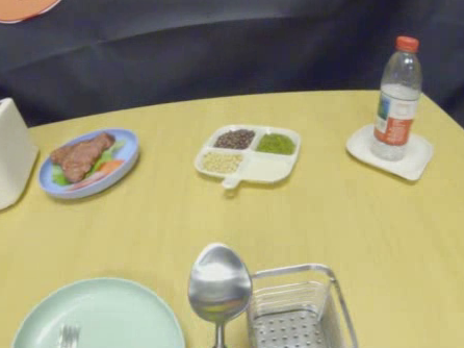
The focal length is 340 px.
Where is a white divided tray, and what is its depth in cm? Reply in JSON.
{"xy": [262, 169], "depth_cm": 49.6}
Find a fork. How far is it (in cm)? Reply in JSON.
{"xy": [69, 338], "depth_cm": 31.3}
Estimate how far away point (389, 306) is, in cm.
30.8
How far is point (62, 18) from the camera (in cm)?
65.0
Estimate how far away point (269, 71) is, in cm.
82.3
